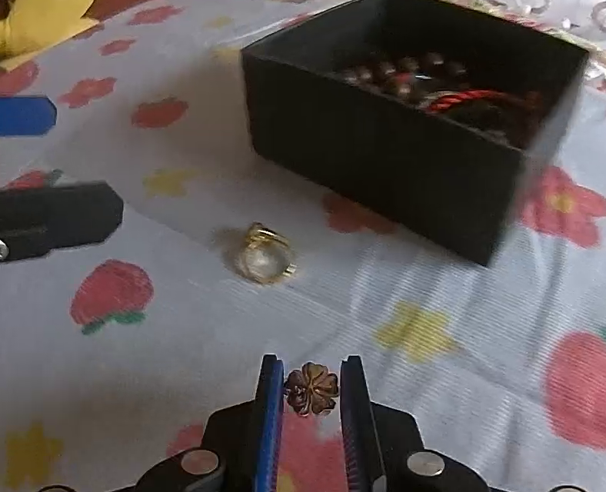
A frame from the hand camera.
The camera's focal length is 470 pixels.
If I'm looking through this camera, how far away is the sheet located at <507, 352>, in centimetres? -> 15.1 cm
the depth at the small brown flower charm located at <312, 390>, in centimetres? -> 12.3 cm
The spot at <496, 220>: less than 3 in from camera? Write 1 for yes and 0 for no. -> 0
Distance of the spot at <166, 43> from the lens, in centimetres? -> 34.8 cm
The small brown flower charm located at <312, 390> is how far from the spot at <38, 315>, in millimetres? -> 119 mm
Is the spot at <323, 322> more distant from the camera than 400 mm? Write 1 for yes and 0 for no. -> 0
